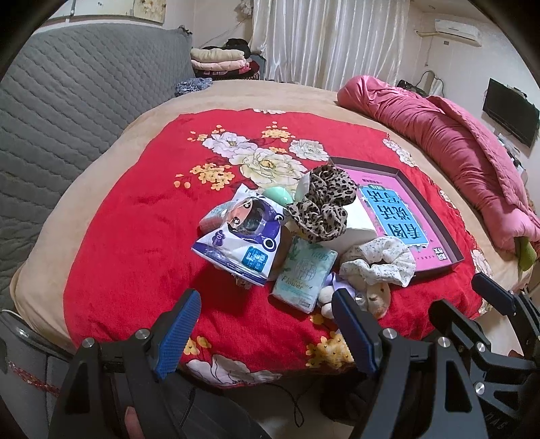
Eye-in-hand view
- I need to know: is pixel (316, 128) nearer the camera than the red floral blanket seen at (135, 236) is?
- no
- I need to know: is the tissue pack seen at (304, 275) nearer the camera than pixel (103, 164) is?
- yes
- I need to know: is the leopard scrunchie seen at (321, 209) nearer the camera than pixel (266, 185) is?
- yes
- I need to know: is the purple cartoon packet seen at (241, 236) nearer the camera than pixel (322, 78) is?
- yes
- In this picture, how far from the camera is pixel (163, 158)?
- In this image, the depth of pixel (163, 158) is roughly 42 centimetres.
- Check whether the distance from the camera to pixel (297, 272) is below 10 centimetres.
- no
